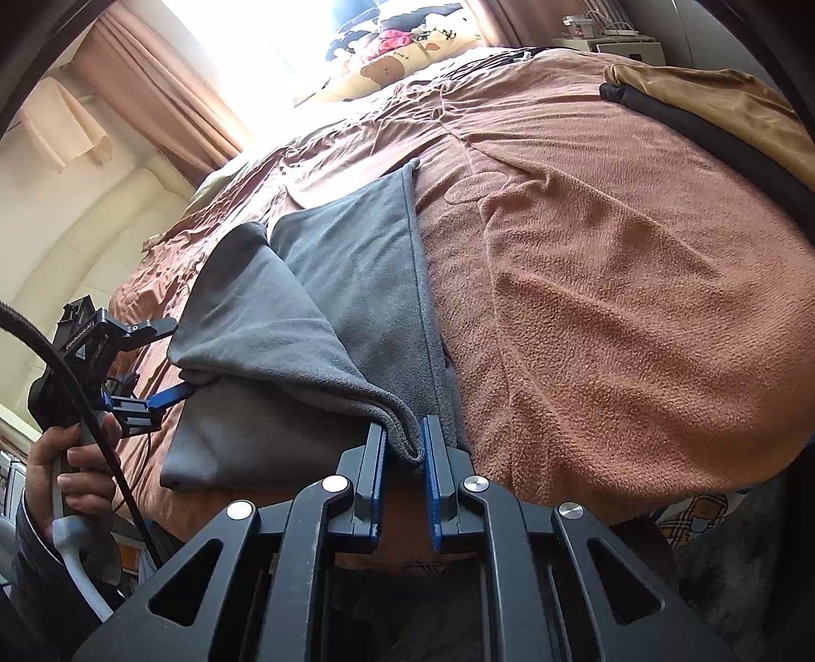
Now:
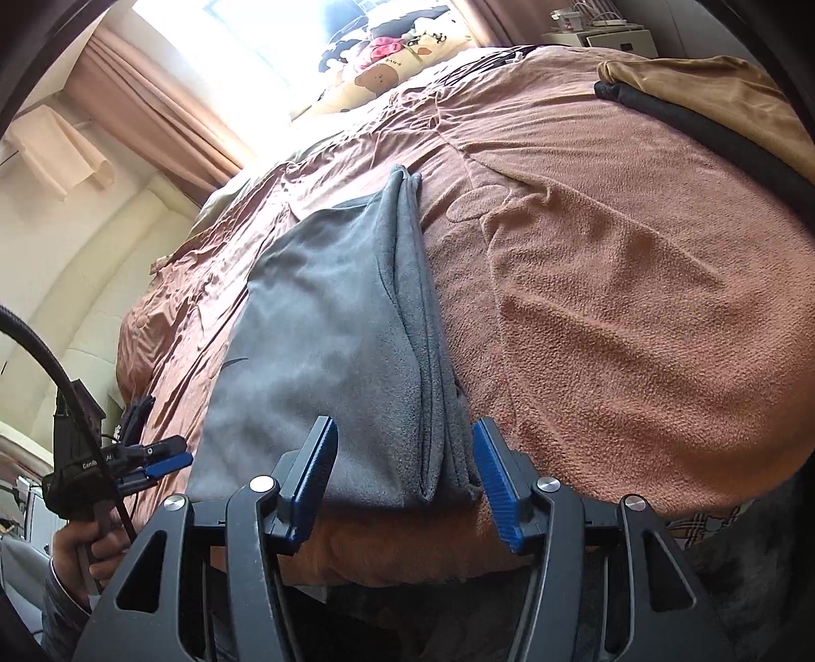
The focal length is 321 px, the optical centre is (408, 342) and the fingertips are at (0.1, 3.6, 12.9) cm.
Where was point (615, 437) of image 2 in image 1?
[610, 412]
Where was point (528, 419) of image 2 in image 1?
[522, 390]
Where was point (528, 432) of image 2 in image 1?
[522, 403]
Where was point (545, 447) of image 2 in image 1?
[539, 418]
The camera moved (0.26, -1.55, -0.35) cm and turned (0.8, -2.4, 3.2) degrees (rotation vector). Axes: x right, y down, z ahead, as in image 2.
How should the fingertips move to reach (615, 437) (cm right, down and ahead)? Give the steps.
Match in image 1: (610, 412)
Lens distortion: too large to triangulate
Estimated depth ≈ 11.7 cm
Right of the camera ≈ 9.2 cm
Down from the camera ≈ 4.2 cm
From the fingertips = (right, down, depth) − fingertips = (9.2, 4.2, 11.7) − (0.1, 3.6, 12.9) = (9.1, 0.6, -1.2) cm
Between the fingers? no
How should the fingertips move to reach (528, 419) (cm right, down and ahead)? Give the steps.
Match in image 1: (522, 390)
Lens distortion: too large to triangulate
Estimated depth ≈ 14.0 cm
Right of the camera ≈ 5.6 cm
Down from the camera ≈ 3.6 cm
From the fingertips = (right, down, depth) − fingertips = (5.6, 3.6, 14.0) − (0.1, 3.6, 12.9) = (5.5, 0.0, 1.1) cm
Between the fingers? no
